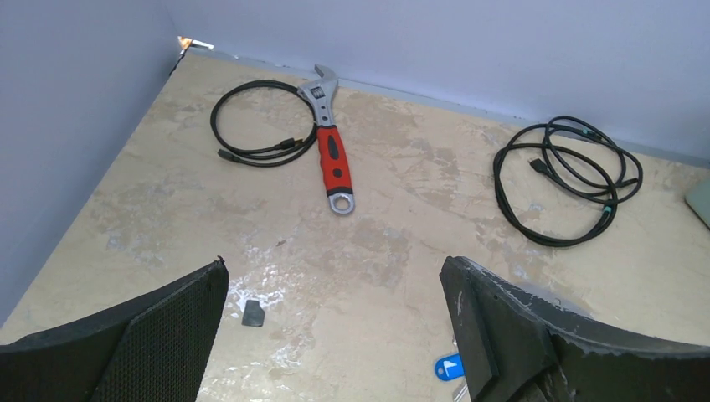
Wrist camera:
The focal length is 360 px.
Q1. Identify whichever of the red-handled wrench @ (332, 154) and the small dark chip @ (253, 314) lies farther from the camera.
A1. the red-handled wrench

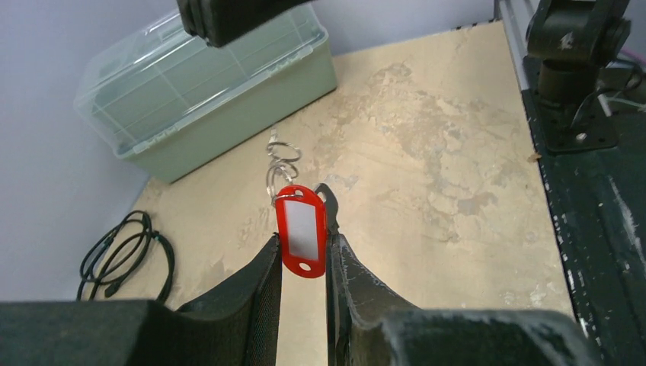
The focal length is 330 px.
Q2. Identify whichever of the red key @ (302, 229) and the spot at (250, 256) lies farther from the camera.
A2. the spot at (250, 256)

